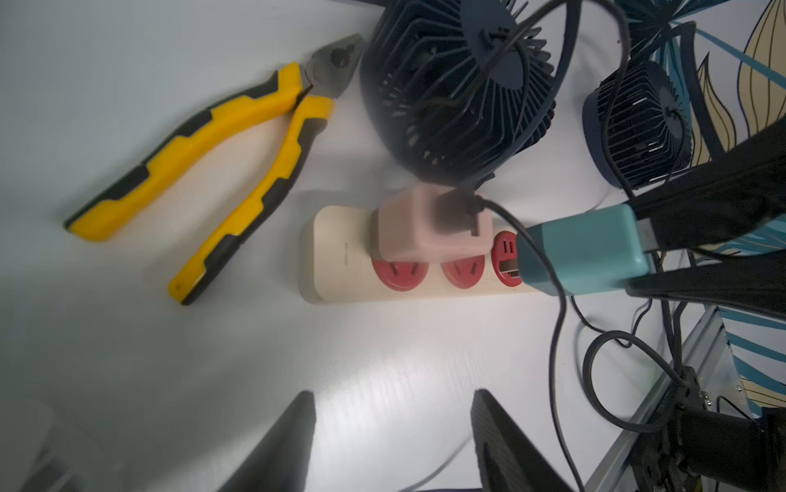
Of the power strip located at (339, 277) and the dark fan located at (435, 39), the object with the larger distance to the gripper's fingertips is the dark fan.
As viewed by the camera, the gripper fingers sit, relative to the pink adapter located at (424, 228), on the left.
